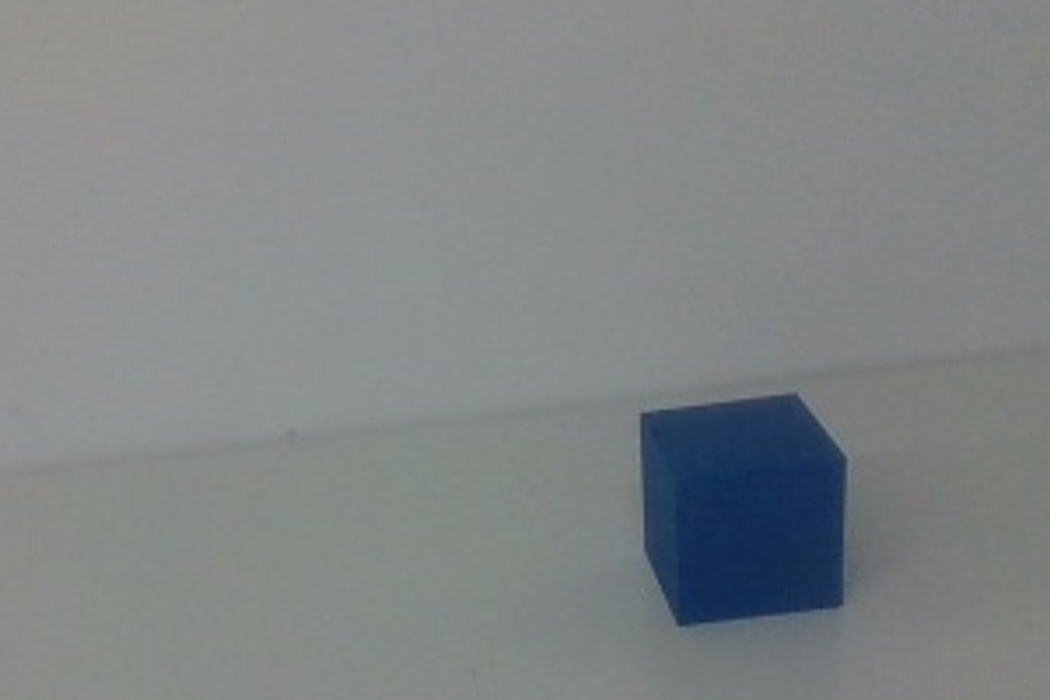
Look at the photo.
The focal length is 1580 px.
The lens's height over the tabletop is 255 millimetres.
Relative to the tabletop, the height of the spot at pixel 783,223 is 68 millimetres.
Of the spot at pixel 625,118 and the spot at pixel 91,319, the spot at pixel 91,319 is lower.
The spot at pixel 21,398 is 36 millimetres above the tabletop.
